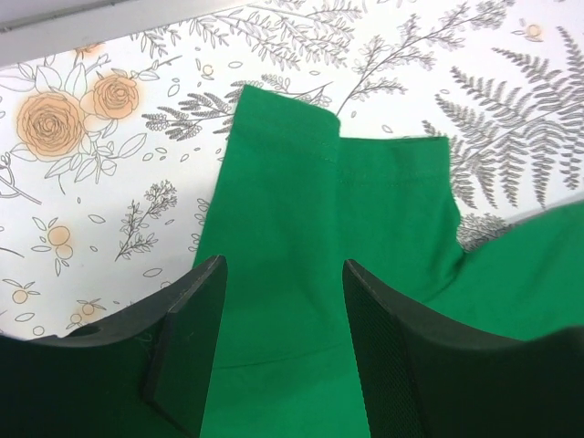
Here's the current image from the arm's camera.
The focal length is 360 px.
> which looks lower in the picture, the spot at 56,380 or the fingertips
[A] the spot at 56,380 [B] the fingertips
[A] the spot at 56,380
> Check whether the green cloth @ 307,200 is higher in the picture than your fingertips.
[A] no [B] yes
[B] yes
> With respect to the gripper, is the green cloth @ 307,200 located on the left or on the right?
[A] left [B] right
[B] right
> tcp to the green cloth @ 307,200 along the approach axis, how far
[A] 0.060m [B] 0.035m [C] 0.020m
[A] 0.060m
